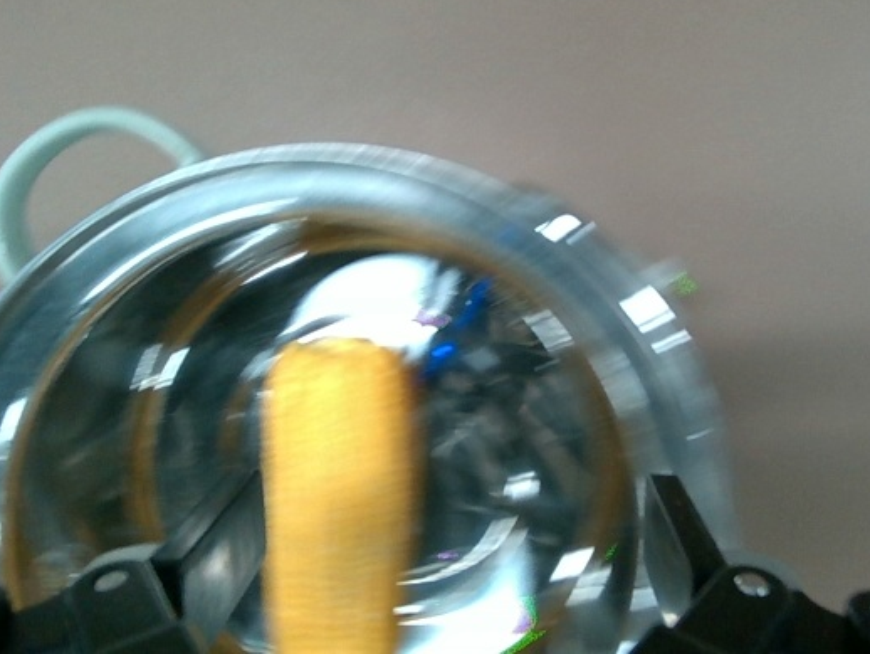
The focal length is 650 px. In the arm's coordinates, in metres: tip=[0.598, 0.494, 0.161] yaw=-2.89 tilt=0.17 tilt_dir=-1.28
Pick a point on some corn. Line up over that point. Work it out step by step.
Corn: at (340, 485)
Going straight down, the gripper lands at: (475, 418)
Error right in the image: about -0.043 m
Error up in the image: about -0.013 m
Image right, in the arm's axes = (cos(yaw), sin(yaw)) = (cos(-2.89), sin(-2.89)) = (-0.969, -0.249)
Image up, in the arm's axes = (-sin(yaw), cos(yaw)) = (0.249, -0.969)
Move = error right * image right + error up * image up = -0.043 * (-0.969, -0.249) + (-0.013) * (0.249, -0.969) = (0.038, 0.023) m
New position = tip + move = (0.598, 0.494) + (0.038, 0.023) = (0.636, 0.517) m
Distance to move = sqrt(0.038^2 + 0.023^2) = 0.044 m
Already lined up (within 0.02 m)? 0.044 >= 0.02, so no
